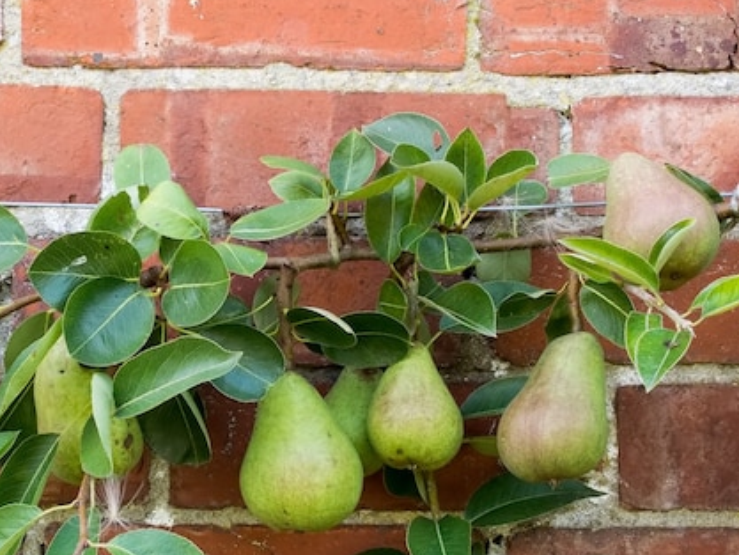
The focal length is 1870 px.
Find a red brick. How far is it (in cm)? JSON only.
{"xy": [252, 130], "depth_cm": 97.1}
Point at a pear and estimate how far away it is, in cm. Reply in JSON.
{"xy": [298, 461], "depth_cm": 85.7}
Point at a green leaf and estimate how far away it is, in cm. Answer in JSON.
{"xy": [521, 500], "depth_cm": 92.5}
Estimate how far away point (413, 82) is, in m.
0.97
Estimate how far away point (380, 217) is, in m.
0.91
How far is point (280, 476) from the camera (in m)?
0.86
